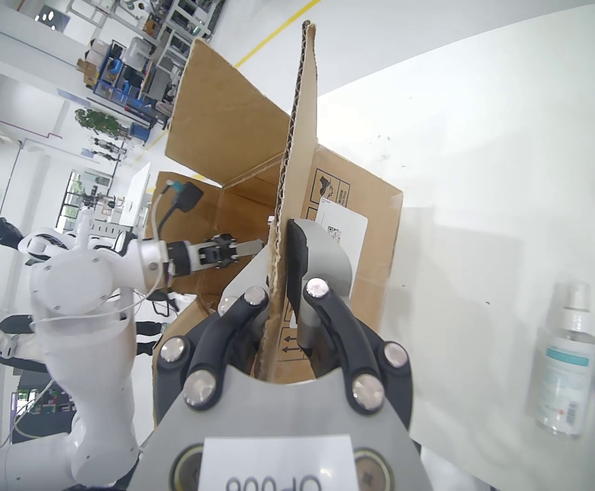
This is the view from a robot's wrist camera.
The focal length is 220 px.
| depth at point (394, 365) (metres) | 0.06 |
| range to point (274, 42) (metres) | 2.09 |
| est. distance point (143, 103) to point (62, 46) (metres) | 1.75 |
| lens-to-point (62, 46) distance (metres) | 3.80 |
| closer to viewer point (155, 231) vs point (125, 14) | point (155, 231) |
